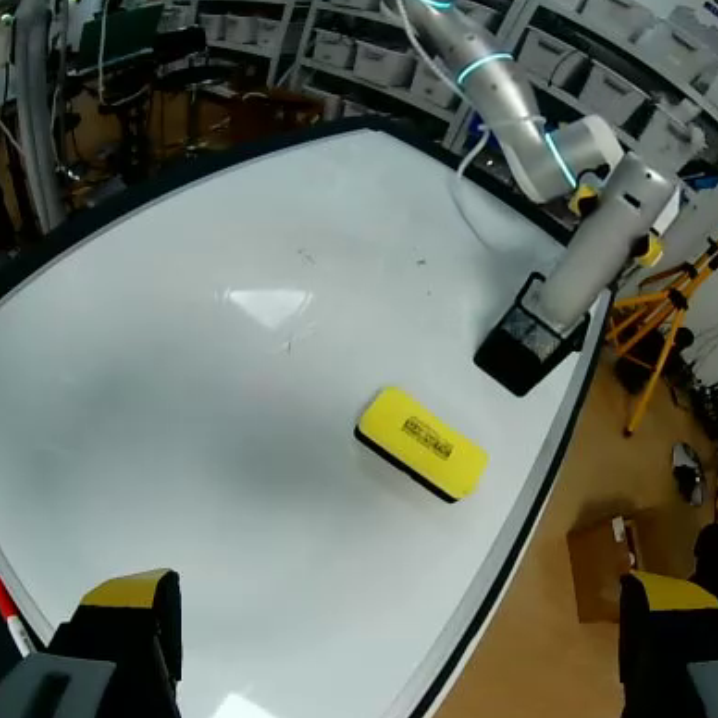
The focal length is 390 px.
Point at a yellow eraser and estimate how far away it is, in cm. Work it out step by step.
Pixel: (396, 428)
Endpoints: (368, 406), (477, 484)
Apparent size = sqrt((477 - 368)^2 + (484 - 406)^2) = 134 px
Actual size: about 11.1 cm
Depth = focal length * actual size / apparent size = 390 * 11.1 / 134 = 32.3 cm
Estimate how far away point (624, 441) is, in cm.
160.3
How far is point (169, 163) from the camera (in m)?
1.407
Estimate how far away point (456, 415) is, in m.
0.375
